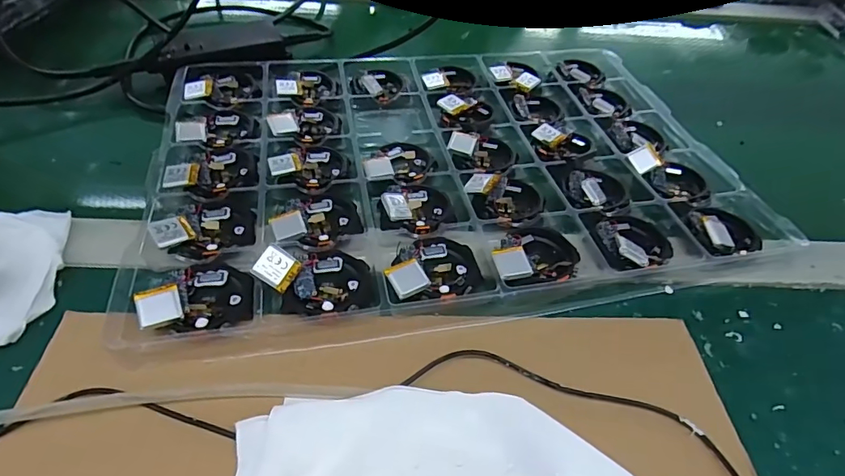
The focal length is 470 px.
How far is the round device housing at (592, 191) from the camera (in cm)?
35.6
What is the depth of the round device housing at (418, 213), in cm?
33.4
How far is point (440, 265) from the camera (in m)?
0.29
